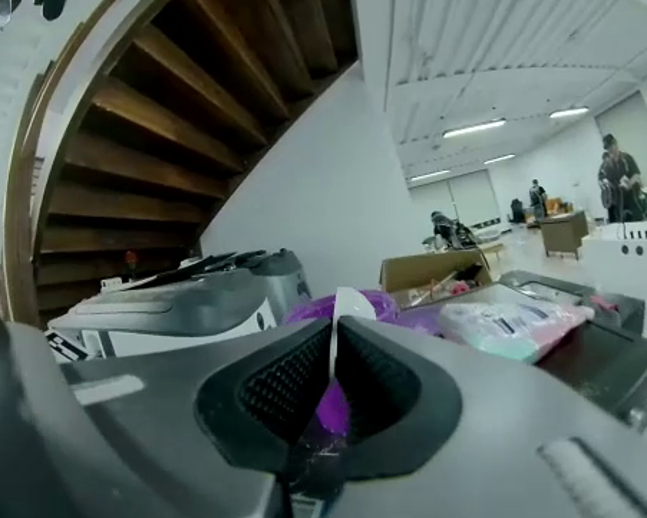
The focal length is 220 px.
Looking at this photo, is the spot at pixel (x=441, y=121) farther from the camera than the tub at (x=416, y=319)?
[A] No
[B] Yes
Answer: [B]
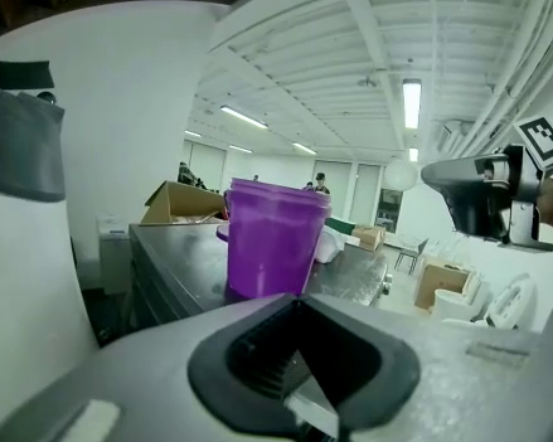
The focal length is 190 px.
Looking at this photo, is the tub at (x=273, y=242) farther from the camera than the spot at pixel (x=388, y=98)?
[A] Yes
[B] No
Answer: [B]
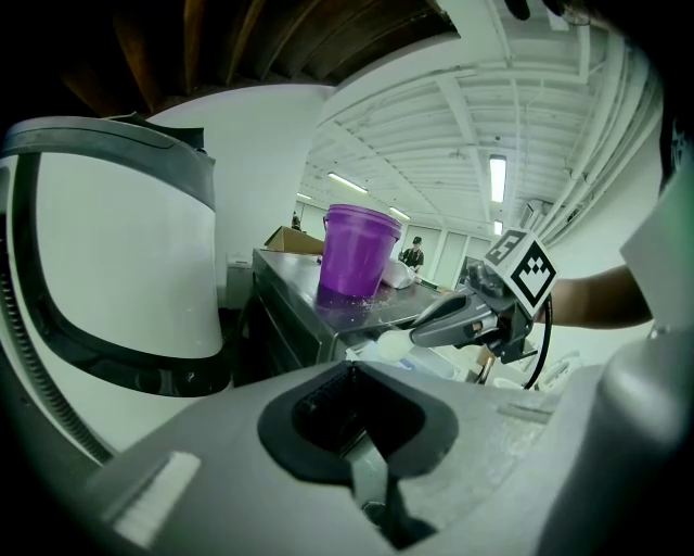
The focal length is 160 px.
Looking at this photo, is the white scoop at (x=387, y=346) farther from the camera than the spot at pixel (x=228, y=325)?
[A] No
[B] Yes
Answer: [A]
